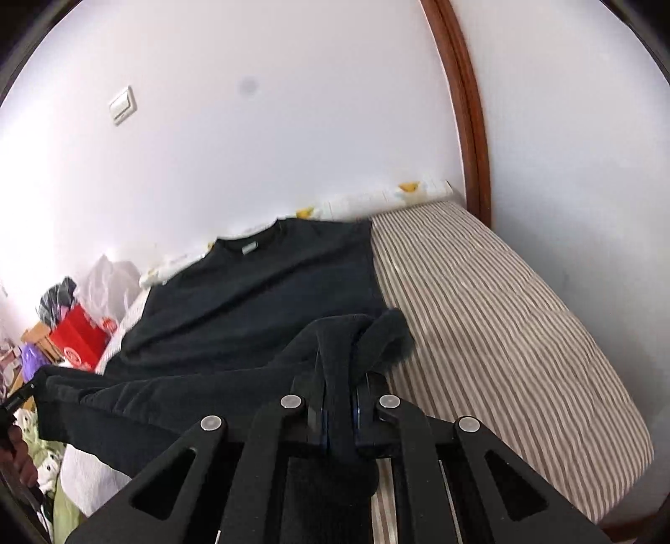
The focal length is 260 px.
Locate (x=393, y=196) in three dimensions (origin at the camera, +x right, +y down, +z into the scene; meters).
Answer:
(0.116, -0.193, 0.536)

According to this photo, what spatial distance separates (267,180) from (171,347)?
1.329 ft

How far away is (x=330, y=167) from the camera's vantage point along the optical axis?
53.6 cm

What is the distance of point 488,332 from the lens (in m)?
0.255

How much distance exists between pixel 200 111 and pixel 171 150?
0.119m

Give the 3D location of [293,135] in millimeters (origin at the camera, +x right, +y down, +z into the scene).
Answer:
(-101, -322, 489)

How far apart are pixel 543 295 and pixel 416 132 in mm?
438

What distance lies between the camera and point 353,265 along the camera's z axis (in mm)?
399

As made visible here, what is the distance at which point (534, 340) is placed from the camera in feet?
0.736

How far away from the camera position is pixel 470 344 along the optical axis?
0.823 ft

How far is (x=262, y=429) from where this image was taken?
2.55 inches

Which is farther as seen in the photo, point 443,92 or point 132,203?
point 132,203

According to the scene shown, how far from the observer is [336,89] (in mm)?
434

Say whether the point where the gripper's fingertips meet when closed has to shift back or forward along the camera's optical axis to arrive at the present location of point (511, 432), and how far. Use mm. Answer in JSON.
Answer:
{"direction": "forward", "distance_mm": 34}

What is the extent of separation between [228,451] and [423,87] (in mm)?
654

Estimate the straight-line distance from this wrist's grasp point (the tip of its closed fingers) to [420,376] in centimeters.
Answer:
14.8

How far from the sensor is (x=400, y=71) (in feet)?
1.352

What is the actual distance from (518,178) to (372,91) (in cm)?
35.5

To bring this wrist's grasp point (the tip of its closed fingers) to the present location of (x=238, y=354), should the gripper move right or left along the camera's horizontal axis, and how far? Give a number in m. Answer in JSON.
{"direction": "left", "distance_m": 0.134}

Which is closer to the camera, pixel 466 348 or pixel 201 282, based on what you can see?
pixel 466 348

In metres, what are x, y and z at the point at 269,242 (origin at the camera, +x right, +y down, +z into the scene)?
(-0.152, -0.089, 0.537)

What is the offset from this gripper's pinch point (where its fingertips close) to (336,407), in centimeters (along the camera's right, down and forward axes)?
(-0.3, 0.7, -4.5)

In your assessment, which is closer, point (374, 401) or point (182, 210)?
point (374, 401)

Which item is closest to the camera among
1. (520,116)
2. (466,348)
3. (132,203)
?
(466,348)

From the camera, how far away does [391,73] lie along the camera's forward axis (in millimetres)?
415

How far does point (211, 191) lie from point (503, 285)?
2.046ft

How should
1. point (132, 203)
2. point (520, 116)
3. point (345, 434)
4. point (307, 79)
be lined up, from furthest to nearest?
point (132, 203)
point (307, 79)
point (520, 116)
point (345, 434)
